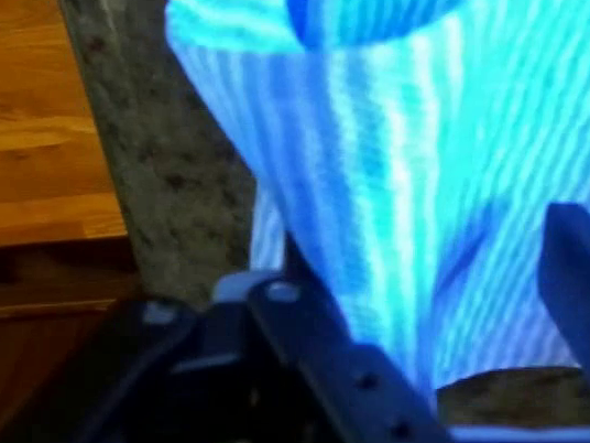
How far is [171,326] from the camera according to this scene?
116 mm

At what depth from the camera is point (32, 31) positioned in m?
1.21

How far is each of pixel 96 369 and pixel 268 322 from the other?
0.085 ft

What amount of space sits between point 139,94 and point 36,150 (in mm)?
1192

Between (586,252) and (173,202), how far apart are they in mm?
128

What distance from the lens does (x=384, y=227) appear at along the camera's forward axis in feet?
0.43

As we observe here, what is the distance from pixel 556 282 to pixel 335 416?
8.4cm

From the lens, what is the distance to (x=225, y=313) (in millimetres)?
129

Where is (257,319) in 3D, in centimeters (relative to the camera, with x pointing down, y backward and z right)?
(1.4, -12.1, -0.6)

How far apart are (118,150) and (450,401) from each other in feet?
0.47

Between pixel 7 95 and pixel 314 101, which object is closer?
pixel 314 101

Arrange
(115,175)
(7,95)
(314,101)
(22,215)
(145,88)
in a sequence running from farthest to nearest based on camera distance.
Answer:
(22,215) > (7,95) > (115,175) > (145,88) > (314,101)

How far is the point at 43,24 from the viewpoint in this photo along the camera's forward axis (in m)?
1.20

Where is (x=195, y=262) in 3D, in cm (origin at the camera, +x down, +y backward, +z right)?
(1.3, -25.1, -3.1)

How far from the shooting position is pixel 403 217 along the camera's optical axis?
13.1 cm

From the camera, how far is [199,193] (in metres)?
0.24

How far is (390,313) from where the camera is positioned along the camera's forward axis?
137 millimetres

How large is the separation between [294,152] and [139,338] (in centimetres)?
3.9

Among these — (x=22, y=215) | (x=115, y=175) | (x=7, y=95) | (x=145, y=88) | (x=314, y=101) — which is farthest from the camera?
(x=22, y=215)

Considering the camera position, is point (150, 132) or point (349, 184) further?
point (150, 132)

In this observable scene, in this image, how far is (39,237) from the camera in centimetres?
145.3

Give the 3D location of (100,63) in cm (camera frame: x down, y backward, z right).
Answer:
(-4.2, -21.3, -5.2)

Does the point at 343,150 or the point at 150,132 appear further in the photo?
the point at 150,132
